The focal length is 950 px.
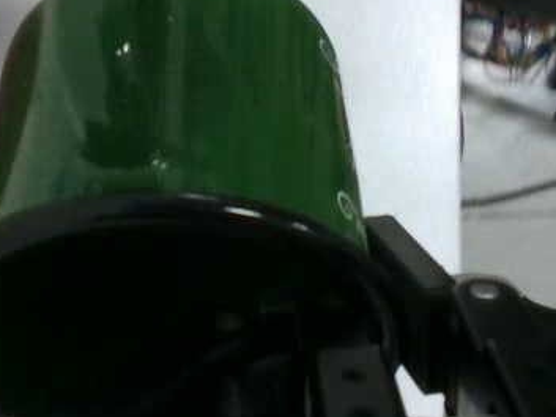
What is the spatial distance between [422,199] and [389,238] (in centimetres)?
19.4

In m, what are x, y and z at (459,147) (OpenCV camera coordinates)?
(0.069, -0.024, 0.372)

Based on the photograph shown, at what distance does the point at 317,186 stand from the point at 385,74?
0.695ft

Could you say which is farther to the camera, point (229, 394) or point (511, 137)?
point (511, 137)

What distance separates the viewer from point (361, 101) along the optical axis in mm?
364

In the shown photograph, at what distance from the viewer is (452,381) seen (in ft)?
0.51

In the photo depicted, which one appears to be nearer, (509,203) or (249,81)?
(249,81)

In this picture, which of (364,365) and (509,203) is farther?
(509,203)

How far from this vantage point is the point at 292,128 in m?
0.16

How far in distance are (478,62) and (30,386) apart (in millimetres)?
658

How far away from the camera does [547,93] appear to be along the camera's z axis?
2.608ft

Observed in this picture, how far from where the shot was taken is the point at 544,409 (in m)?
0.11

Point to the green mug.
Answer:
(174, 114)

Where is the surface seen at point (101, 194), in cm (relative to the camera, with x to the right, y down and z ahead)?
(-2.6, -0.2, 13.8)

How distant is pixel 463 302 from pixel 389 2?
230mm

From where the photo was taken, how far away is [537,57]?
0.78 m

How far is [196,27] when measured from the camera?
0.17 m

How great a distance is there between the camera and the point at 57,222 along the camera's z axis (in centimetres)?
13.7
